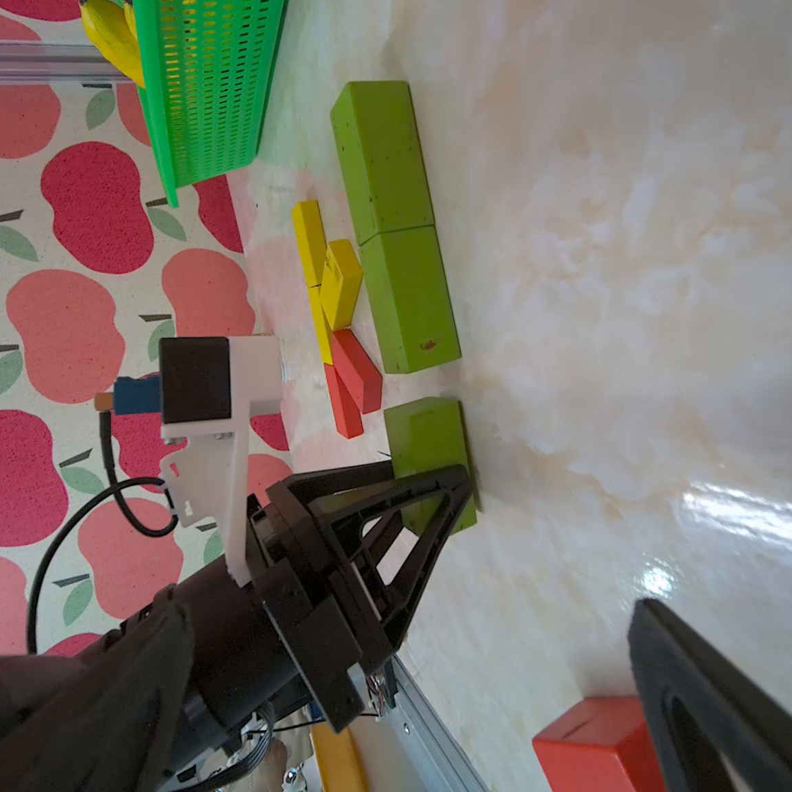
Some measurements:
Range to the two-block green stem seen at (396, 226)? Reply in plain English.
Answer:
Estimated at 20.8 cm.
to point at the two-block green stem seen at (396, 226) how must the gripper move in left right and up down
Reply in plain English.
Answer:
Shift it 0.5 cm left and 4.9 cm up.
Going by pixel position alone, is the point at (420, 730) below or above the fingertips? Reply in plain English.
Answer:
In the shot, the point at (420, 730) is below the fingertips.
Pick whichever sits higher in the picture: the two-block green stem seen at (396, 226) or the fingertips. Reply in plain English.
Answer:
In the picture, the two-block green stem seen at (396, 226) appears higher than the fingertips.
